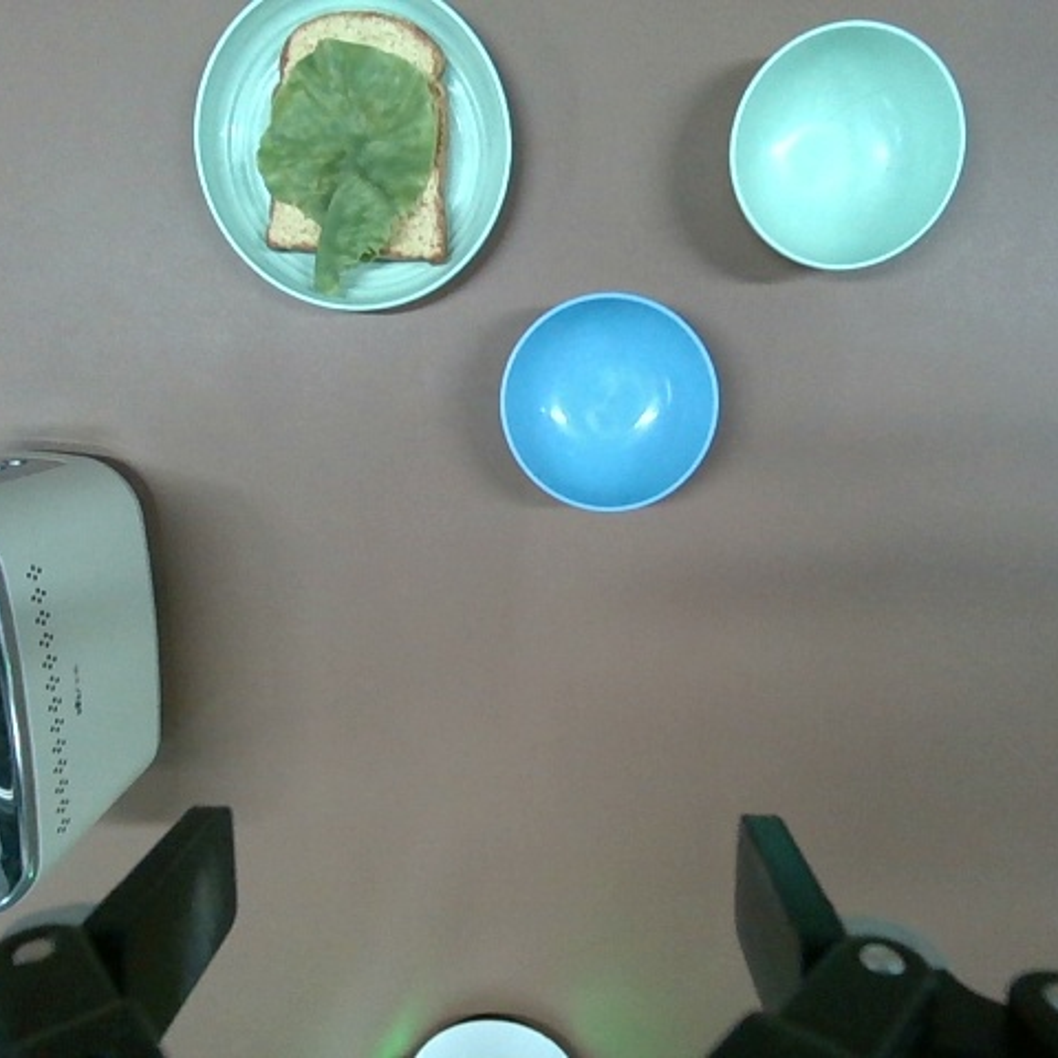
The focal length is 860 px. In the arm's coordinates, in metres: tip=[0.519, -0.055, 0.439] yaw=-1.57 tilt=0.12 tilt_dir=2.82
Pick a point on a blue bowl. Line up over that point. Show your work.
Blue bowl: pixel (609, 395)
Spot straight below the gripper: (548, 501)
Error right in the picture ≈ 0.042 m
Error up in the picture ≈ 0.073 m
Picture right, in the arm's axes = (cos(yaw), sin(yaw)) = (cos(-1.57), sin(-1.57)) = (0.001, -1.000)
Picture up, in the arm's axes = (-sin(yaw), cos(yaw)) = (1.000, 0.001)
Move = error right * picture right + error up * picture up = 0.042 * (0.001, -1.000) + 0.073 * (1.000, 0.001) = (0.073, -0.042) m
Target = tip + move = (0.519, -0.055) + (0.073, -0.042) = (0.592, -0.097) m
Distance to move = sqrt(0.073^2 + (-0.042)^2) = 0.084 m
Lined up to begin with (within 0.02 m)? 0.084 >= 0.02, so no
